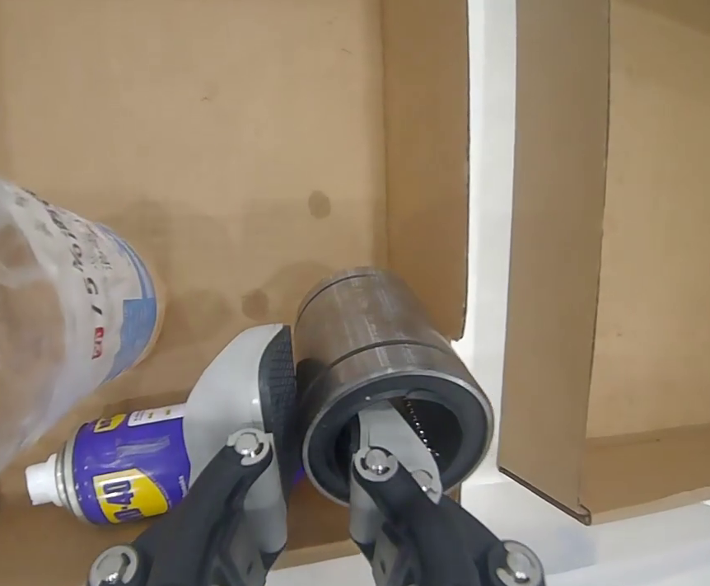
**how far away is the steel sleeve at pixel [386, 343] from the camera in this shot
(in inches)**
4.5 in

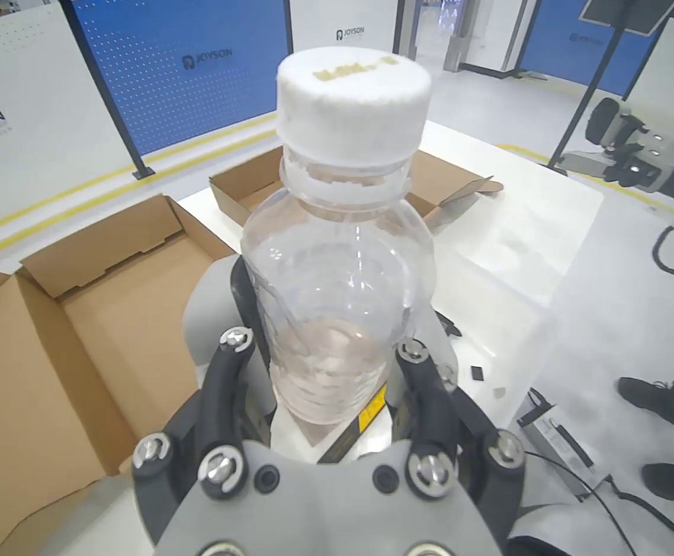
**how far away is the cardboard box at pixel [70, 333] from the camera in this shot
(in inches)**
12.9 in

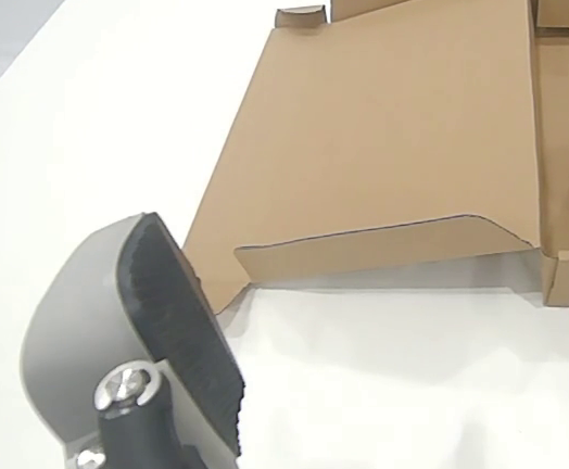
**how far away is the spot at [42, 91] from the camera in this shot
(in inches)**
24.4 in

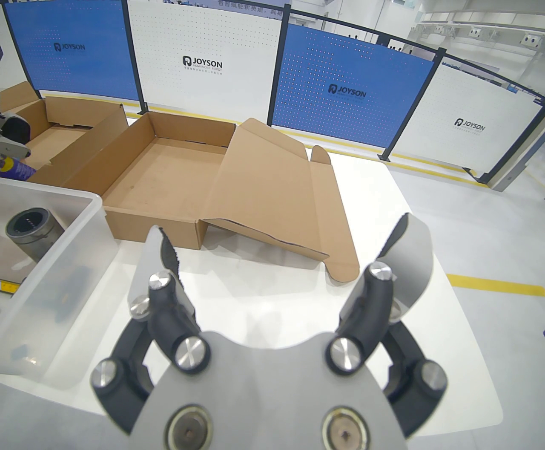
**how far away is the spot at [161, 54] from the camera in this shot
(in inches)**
76.3 in

